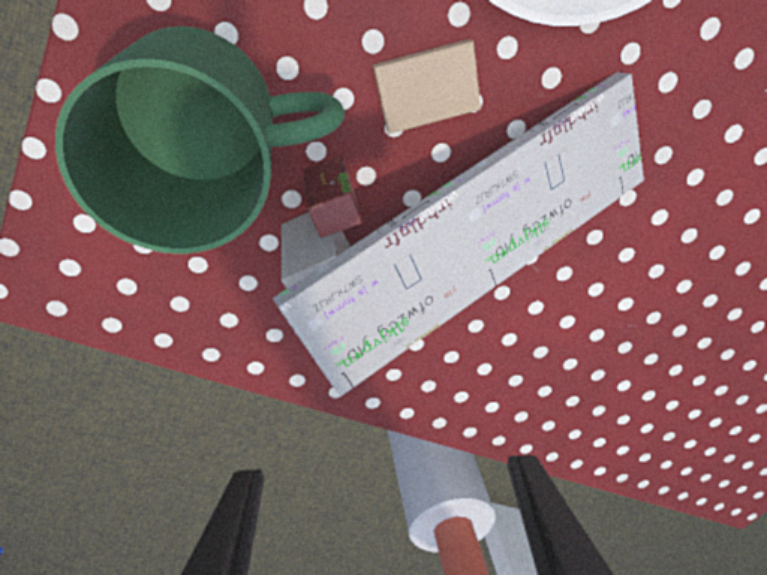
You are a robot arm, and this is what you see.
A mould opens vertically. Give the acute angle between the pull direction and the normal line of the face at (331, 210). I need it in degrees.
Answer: About 1 deg
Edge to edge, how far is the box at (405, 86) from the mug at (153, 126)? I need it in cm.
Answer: About 3 cm
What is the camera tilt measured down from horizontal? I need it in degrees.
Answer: About 55 deg
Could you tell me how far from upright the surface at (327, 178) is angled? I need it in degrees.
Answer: About 0 deg
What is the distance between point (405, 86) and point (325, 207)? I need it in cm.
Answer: About 8 cm
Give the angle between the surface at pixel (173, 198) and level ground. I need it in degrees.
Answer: About 90 deg
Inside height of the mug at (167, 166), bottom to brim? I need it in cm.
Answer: About 8 cm
